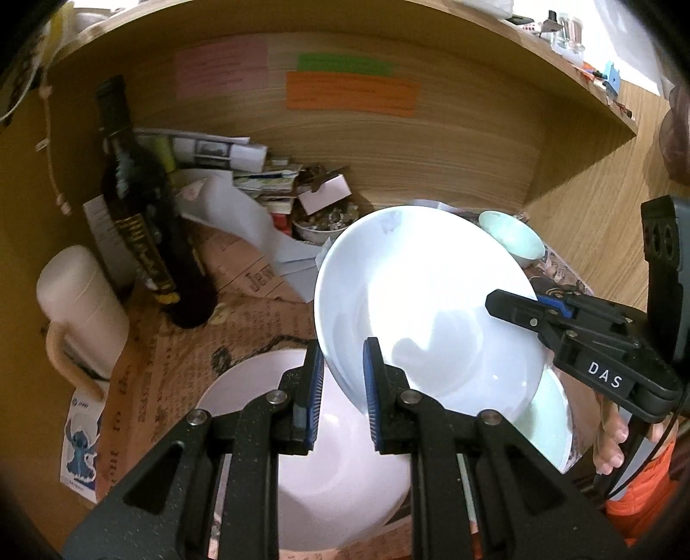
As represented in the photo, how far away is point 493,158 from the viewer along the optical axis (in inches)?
16.73

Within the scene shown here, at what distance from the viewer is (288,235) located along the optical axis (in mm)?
367

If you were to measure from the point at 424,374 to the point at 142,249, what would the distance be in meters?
0.256

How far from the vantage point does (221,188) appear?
0.882 ft

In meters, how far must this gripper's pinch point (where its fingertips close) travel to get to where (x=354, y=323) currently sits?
0.026

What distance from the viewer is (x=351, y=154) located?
1.323 feet

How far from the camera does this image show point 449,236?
172 mm

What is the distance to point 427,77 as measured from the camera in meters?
0.318

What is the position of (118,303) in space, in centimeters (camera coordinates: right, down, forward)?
(-24.4, 2.8, 20.9)

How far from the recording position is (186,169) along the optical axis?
0.820ft

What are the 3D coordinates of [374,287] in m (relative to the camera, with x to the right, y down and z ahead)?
(0.019, 0.006, 0.169)

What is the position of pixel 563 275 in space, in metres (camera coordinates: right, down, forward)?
(0.439, -0.005, 0.399)

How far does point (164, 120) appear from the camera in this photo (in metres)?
0.296

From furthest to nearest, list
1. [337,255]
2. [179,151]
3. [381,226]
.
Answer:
[179,151] → [381,226] → [337,255]

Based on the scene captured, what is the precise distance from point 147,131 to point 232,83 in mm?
159

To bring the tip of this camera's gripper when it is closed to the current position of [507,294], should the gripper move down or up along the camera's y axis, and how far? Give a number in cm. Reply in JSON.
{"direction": "up", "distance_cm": 2.4}

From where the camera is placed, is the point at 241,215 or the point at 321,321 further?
the point at 241,215

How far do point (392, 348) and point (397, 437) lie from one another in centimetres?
9.4

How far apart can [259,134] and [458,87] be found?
337 millimetres

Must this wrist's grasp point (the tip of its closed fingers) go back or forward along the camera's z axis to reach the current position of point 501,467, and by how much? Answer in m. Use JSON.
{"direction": "back", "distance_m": 0.085}

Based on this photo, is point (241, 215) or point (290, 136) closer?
point (241, 215)

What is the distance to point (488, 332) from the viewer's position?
16.0 cm

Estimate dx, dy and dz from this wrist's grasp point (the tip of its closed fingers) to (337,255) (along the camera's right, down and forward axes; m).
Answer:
(-0.004, -0.047, 0.013)

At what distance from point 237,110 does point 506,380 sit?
0.452 metres

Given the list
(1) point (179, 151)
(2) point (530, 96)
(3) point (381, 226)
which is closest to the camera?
(3) point (381, 226)

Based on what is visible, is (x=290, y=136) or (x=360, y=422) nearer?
(x=360, y=422)

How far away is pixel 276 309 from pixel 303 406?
24.0cm
